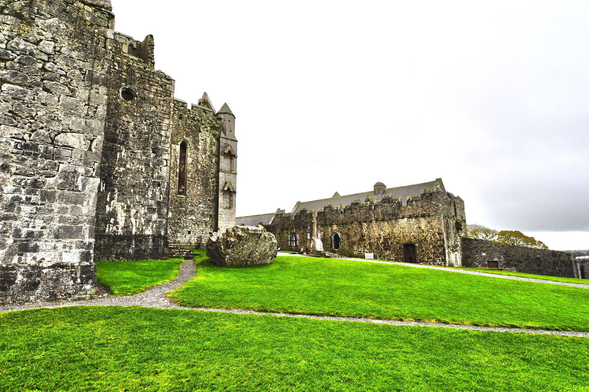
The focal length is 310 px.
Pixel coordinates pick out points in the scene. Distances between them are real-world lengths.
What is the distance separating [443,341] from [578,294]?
975 cm

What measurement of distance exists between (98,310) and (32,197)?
134 inches

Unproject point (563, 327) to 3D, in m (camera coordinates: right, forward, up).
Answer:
(6.14, 7.11, -3.01)

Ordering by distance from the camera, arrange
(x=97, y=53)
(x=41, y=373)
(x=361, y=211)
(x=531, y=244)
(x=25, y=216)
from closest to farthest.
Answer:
(x=41, y=373) → (x=25, y=216) → (x=97, y=53) → (x=361, y=211) → (x=531, y=244)

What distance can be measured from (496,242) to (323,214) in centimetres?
1466

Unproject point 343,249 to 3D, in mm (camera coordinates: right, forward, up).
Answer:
(4412, 27953, -4792)

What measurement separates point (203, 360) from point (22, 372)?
7.01 ft

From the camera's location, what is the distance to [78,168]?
8.12m

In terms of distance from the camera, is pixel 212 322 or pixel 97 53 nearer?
pixel 212 322

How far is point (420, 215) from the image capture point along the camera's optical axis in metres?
24.2

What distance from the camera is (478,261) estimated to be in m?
25.6

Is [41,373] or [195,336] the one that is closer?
[41,373]

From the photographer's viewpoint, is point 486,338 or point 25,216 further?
point 25,216

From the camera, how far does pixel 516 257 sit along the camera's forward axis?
25.4 metres

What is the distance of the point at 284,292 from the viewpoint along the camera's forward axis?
9203 mm

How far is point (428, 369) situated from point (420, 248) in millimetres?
21167

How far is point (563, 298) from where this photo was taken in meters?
10.5

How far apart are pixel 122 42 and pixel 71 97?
35.7ft

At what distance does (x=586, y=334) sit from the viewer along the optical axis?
22.4 feet

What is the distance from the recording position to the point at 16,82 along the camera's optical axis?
7609 millimetres

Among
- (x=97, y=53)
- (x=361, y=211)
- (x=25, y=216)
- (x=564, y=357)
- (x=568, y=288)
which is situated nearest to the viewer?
(x=564, y=357)

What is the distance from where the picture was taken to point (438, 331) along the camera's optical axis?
20.2 ft

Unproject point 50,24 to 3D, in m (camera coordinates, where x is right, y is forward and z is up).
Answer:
(-6.41, 8.17, 4.49)
